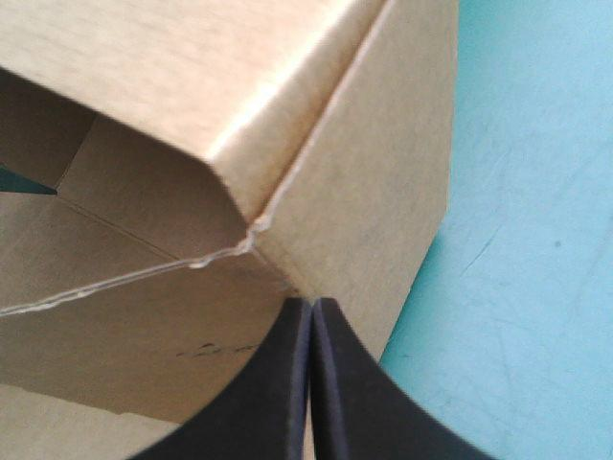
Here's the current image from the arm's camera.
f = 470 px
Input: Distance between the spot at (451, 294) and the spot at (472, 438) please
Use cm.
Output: 7.4 centimetres
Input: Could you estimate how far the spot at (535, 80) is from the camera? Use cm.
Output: 32.7 centimetres
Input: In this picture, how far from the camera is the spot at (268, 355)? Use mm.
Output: 90 millimetres
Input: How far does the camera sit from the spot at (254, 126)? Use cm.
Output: 8.7 centimetres
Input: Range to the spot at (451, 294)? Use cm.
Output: 27.4 centimetres
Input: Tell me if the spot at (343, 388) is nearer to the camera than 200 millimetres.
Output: yes
